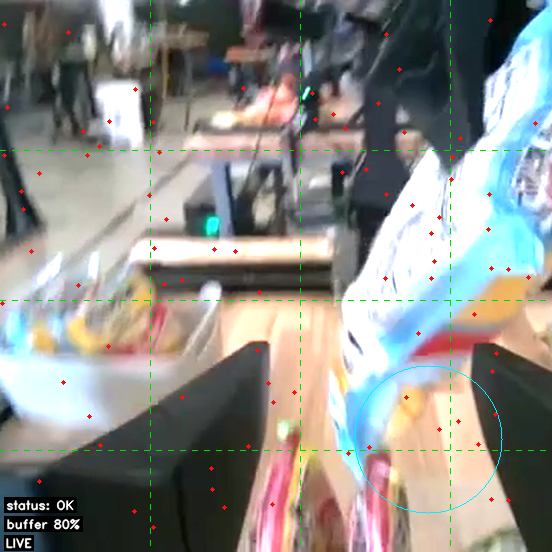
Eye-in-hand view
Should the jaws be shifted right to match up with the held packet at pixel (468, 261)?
Yep
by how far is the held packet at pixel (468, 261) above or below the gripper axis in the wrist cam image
Up 1.8 centimetres
